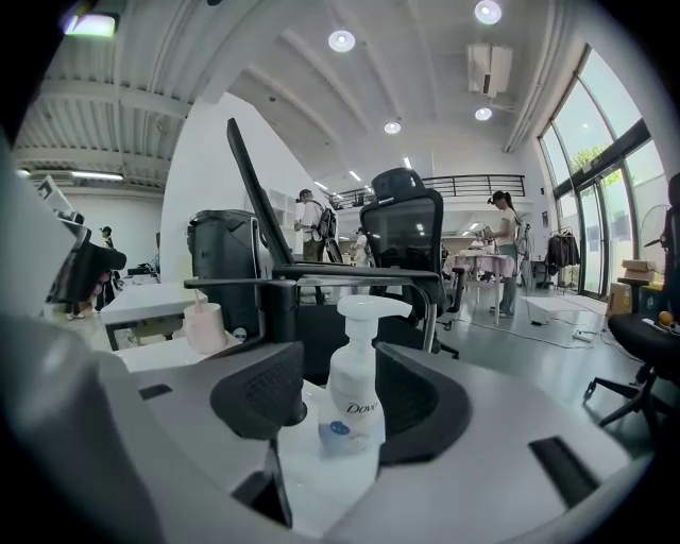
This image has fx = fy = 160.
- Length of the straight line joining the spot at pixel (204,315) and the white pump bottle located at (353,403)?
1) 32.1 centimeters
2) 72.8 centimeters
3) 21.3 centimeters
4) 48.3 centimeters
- 1)
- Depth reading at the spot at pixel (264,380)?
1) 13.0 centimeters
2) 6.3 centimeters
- 2)
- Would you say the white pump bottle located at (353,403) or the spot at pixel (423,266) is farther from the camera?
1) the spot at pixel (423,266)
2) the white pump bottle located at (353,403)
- 1)
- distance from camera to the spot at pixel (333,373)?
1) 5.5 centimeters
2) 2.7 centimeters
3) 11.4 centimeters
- 3)
